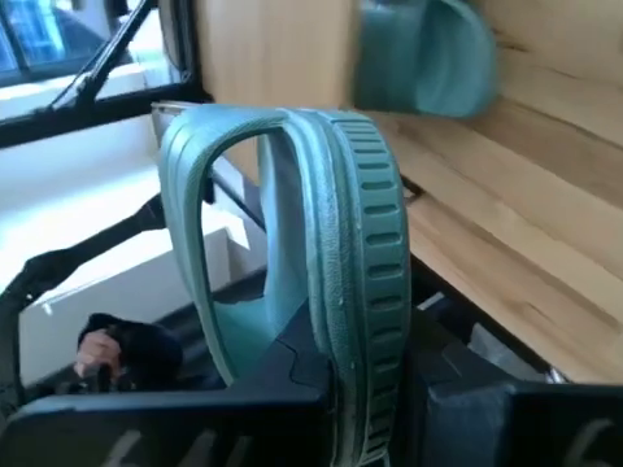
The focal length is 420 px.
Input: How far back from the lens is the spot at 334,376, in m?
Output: It's about 0.076 metres away.
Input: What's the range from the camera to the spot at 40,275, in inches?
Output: Somewhere near 24.5 inches.
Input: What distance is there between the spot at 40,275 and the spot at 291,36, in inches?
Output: Best guess: 21.0 inches.
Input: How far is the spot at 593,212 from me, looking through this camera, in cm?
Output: I'd estimate 33.8 centimetres.
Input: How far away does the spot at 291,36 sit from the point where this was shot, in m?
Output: It's 0.318 metres away.
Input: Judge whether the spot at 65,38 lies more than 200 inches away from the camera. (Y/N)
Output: N
